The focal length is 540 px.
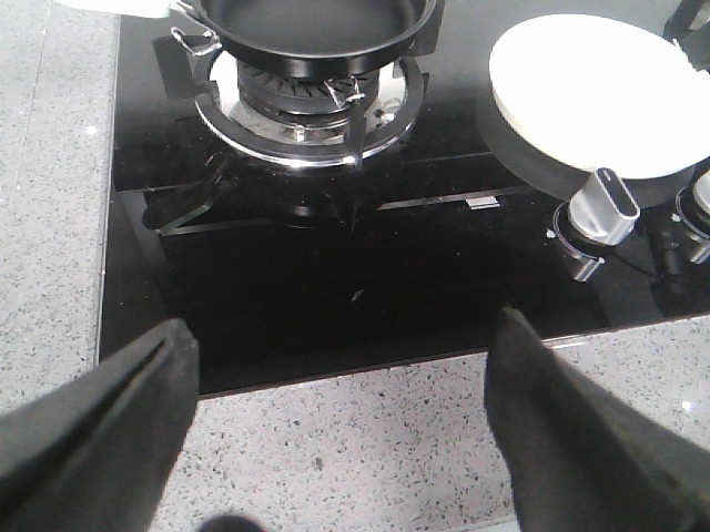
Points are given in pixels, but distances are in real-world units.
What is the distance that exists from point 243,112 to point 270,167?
5.3 centimetres

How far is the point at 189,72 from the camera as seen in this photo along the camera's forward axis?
0.39 metres

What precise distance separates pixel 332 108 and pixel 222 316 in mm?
165

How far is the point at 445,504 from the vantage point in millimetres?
266

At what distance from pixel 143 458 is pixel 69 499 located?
0.061ft

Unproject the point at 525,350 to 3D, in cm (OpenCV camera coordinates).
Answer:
(3.0, 2.0, 9.8)

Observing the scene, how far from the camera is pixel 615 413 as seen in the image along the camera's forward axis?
7.7cm

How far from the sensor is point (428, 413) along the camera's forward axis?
291 millimetres

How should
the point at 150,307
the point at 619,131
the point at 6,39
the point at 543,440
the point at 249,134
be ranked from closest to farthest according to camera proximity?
the point at 543,440, the point at 150,307, the point at 249,134, the point at 619,131, the point at 6,39

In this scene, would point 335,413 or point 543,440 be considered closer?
point 543,440

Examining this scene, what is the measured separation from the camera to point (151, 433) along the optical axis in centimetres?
8.8

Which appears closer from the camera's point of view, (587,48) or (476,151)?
(476,151)

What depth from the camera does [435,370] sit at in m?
0.31

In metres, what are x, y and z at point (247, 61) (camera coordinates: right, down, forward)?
(-0.067, -0.112, 0.340)

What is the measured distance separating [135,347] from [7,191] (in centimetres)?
33.7

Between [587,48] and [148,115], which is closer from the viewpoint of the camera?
[148,115]

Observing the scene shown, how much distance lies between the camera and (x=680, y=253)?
1.185 feet

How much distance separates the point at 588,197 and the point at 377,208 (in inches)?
5.35

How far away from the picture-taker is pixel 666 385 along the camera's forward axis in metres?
0.31

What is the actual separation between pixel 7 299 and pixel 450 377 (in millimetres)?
258

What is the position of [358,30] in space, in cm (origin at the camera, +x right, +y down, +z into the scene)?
(0.2, -14.3, 37.1)

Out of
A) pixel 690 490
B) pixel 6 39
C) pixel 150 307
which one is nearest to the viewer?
pixel 690 490

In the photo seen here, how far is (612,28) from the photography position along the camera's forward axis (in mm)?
478
